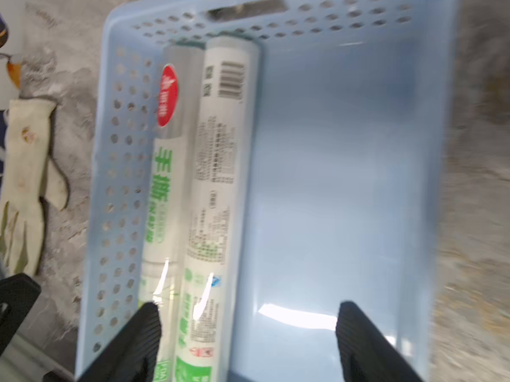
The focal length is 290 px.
**Question:** What is the two-direction offset between the gripper axis and the light-blue basket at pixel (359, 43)?
[A] right 0.082 meters and down 0.062 meters [B] right 0.082 meters and up 0.062 meters [C] left 0.082 meters and down 0.062 meters [D] left 0.082 meters and up 0.062 meters
**Answer:** B

**Question:** How much reach is still needed along the approach axis to get level with the light-blue basket?
[A] 0.181 meters [B] 0.339 meters
**Answer:** A

